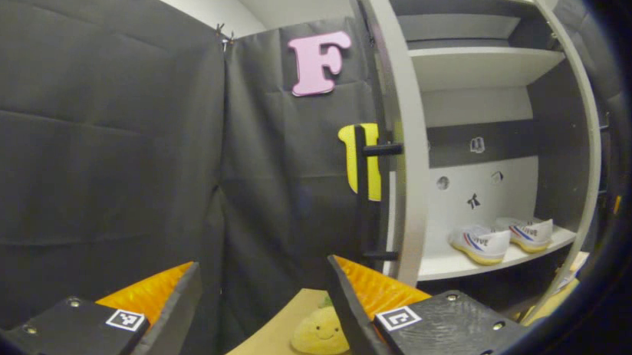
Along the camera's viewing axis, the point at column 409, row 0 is 391 mm out.
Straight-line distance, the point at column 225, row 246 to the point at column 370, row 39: 1066 mm.
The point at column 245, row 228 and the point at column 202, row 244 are 209 mm apart.
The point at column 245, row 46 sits 1054 mm from the camera.
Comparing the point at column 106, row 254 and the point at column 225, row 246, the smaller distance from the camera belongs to the point at column 106, row 254.
